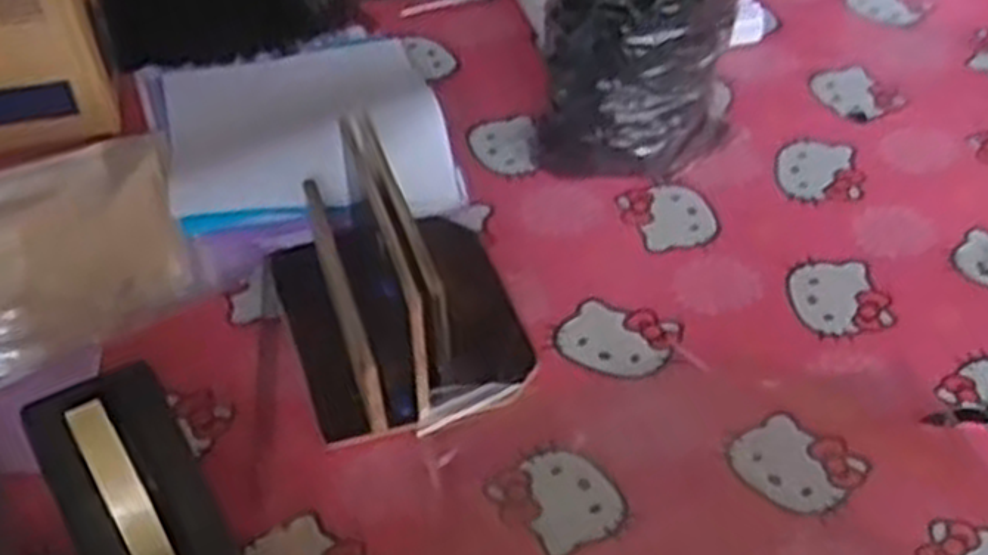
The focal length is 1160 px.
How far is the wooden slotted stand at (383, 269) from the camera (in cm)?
79.7
